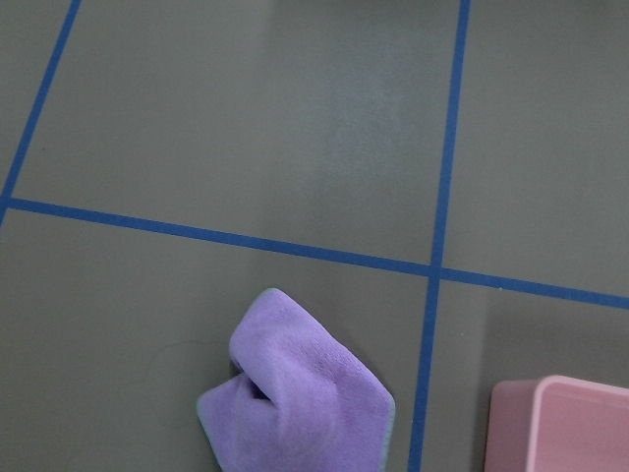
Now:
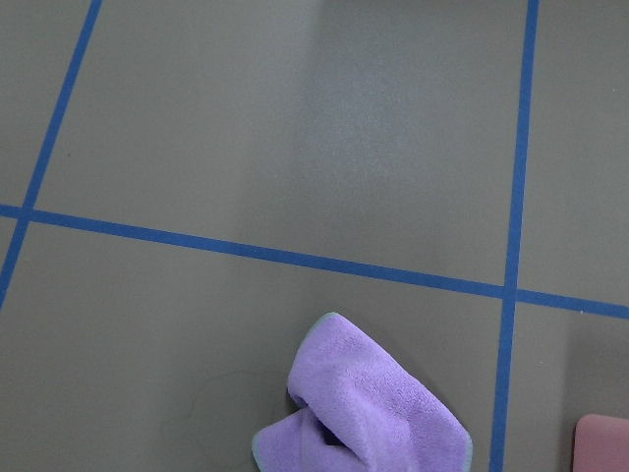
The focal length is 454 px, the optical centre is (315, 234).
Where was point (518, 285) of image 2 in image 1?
[443, 264]
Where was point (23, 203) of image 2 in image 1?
[2, 191]
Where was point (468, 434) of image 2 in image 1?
[391, 397]
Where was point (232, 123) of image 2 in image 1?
[190, 120]
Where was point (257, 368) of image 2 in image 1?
[205, 338]
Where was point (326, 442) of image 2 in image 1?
[254, 397]
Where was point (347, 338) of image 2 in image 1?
[282, 309]
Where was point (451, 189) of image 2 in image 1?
[385, 178]
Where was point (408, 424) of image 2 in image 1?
[335, 386]
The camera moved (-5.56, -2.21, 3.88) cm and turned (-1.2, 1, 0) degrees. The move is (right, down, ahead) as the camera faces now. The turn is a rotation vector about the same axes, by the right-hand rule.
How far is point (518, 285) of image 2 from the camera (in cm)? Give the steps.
Match in image 1: (443, 264)
Lens distortion: small
With the camera's turn undone = (443, 264) rotated by (1.2, -1, 0) degrees = (434, 254)
Shift in x = 434 - 518 = -84 px
Pixels from centre = 434 - 315 = 119 px
Depth = (focal length * move right - pixels from centre * move ahead) / shift = (454 * (-5.56) - 119 * 3.88) / (-84) = (-2524.24 - 461.72) / (-84) = -2985.96 / (-84) = 35.5 cm
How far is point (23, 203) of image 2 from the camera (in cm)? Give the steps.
Match in image 1: (2, 191)
Lens distortion: small
With the camera's turn undone = (2, 191) rotated by (1.2, -1, 0) degrees = (-11, 181)
Shift in x = -11 - 23 = -34 px
Pixels from centre = -11 - 315 = -326 px
Depth = (focal length * move right - pixels from centre * move ahead) / shift = (454 * (-5.56) - (-326) * 3.88) / (-34) = (-2524.24 - (-1264.88)) / (-34) = -1259.36 / (-34) = 37.0 cm
